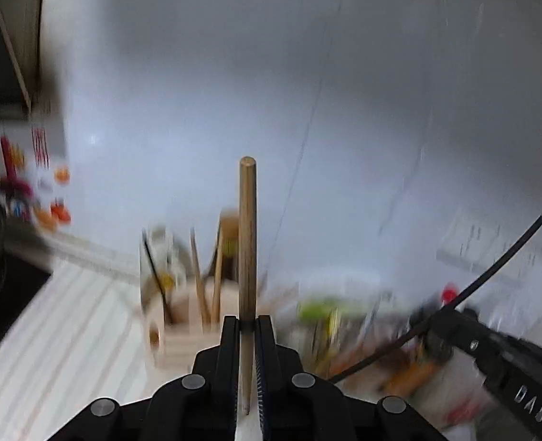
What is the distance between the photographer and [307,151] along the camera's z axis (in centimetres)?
38.1

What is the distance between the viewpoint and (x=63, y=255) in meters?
0.541

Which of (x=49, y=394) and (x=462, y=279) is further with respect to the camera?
(x=462, y=279)

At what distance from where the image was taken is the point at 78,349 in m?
0.388

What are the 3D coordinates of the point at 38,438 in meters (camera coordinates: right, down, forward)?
(-0.338, 0.317, 0.232)

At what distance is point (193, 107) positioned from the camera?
363mm

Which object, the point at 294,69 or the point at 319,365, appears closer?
the point at 294,69

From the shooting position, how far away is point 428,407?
1.327ft

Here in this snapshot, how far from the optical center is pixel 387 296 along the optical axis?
0.486 meters

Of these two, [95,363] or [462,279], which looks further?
[462,279]

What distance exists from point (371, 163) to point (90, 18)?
455 millimetres

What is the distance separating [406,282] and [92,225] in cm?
60.3

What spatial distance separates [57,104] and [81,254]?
32.9cm

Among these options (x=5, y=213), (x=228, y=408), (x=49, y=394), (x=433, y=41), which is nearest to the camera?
(x=228, y=408)

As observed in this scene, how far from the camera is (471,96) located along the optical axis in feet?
0.974

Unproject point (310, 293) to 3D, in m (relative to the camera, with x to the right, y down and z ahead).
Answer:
(0.067, 0.121, 0.474)

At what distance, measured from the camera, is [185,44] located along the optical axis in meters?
0.315

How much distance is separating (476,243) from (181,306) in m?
0.472

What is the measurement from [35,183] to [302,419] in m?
0.653

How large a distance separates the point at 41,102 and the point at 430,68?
0.599 metres

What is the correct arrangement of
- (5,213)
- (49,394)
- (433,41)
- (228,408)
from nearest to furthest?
(228,408), (433,41), (49,394), (5,213)

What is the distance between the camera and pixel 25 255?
506 millimetres

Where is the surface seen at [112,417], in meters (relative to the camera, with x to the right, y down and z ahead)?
(-0.039, 0.049, 0.053)
